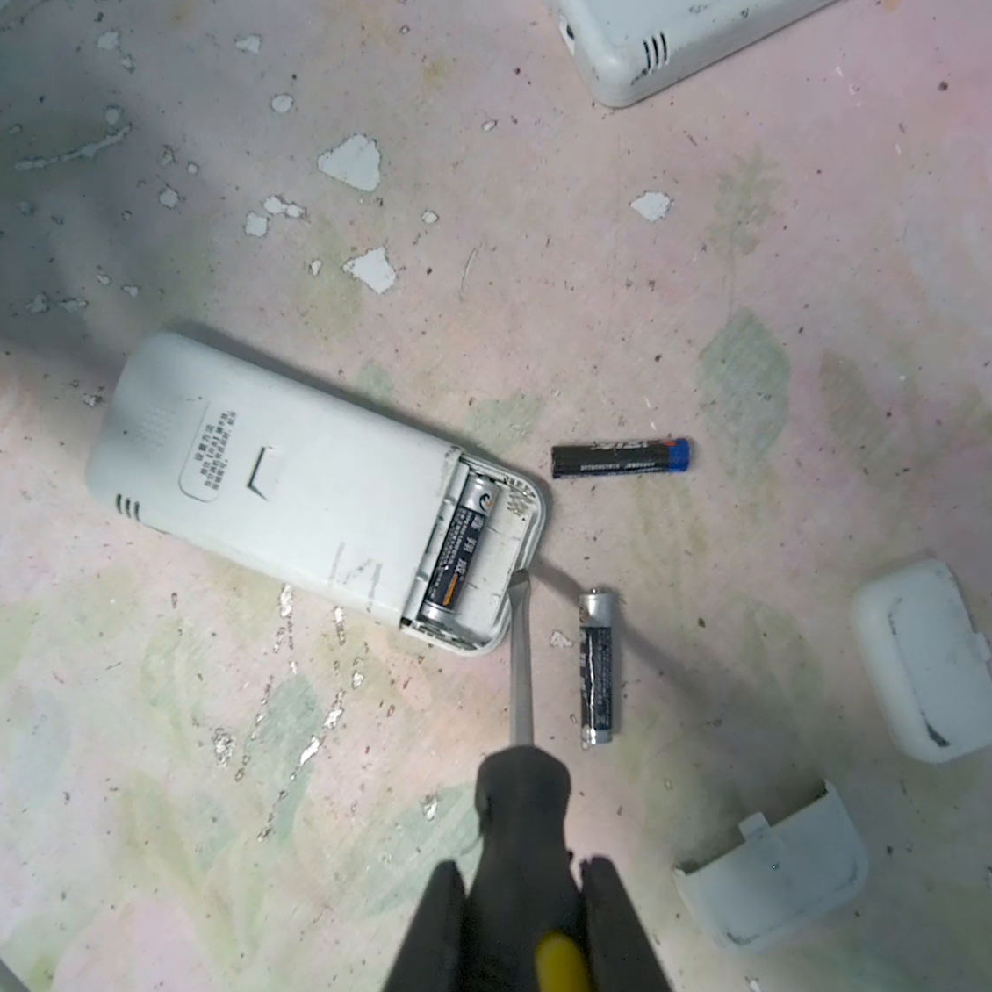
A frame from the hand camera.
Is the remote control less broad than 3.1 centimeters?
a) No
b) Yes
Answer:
a
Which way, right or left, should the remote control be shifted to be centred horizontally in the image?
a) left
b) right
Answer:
b
